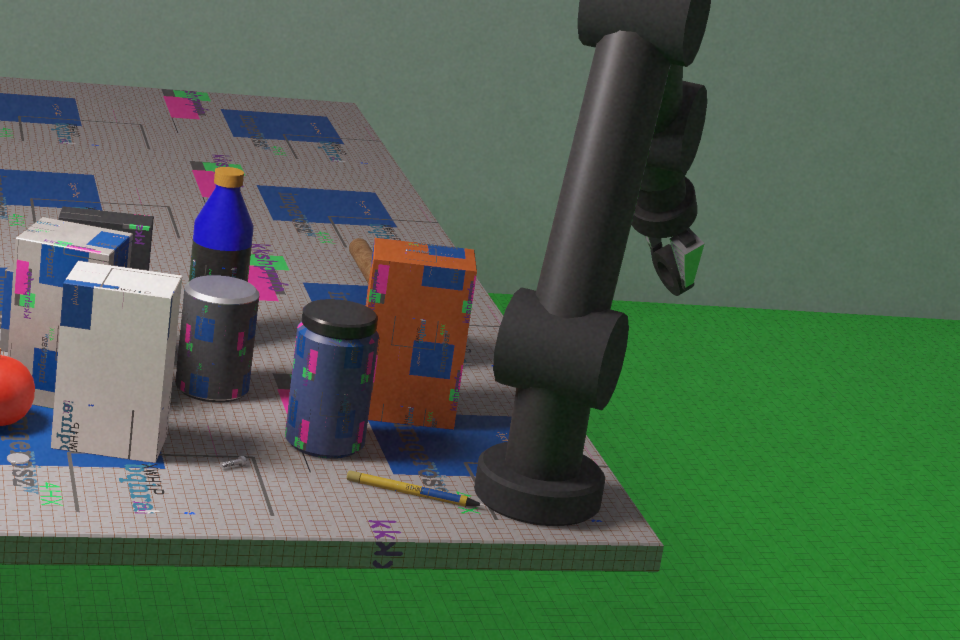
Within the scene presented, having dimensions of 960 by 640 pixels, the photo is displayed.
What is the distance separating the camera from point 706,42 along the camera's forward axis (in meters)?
5.003

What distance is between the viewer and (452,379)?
2057mm

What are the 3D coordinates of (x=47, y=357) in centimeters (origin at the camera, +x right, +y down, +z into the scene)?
(-41.1, 3.6, 197.1)

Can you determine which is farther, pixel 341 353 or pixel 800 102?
pixel 800 102

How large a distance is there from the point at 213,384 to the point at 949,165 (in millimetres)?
3565

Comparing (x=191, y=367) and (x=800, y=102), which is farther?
(x=800, y=102)

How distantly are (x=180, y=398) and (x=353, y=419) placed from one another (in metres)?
0.202

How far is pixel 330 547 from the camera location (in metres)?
1.813

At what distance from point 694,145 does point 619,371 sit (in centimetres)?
31.8

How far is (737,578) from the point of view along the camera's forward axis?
380.4 centimetres

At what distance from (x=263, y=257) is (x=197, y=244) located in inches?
13.43

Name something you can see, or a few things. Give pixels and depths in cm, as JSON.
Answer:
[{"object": "box", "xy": [115, 361], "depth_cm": 187.2}]

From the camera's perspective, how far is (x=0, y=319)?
218.5 centimetres

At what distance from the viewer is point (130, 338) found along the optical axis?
6.116 feet

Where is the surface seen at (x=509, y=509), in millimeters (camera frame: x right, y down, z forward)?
(27, 173, 1893)

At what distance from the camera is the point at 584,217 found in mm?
1858

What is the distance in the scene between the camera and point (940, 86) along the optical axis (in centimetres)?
518.3

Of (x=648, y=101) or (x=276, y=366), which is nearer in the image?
(x=648, y=101)
